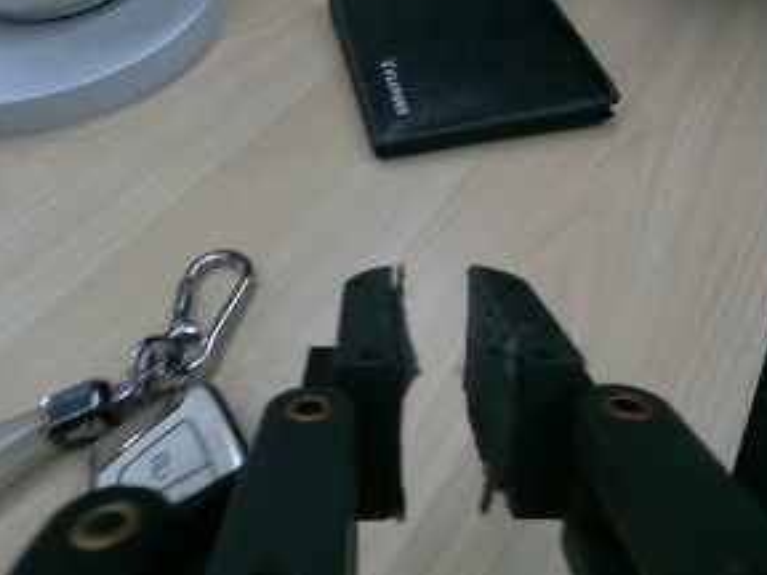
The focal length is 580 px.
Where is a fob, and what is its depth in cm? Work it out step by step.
Location: (171, 451)
Edge pixels: (97, 486), (229, 421)
Apparent size = √((229 − 97)² + (486 − 421)²) = 147 px
True size ≈ 3.4 cm
Distance = focal length × true size / apparent size = 580 × 3.4 / 147 = 13.4 cm
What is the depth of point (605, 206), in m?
0.206
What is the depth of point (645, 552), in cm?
5.2
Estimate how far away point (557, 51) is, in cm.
24.3
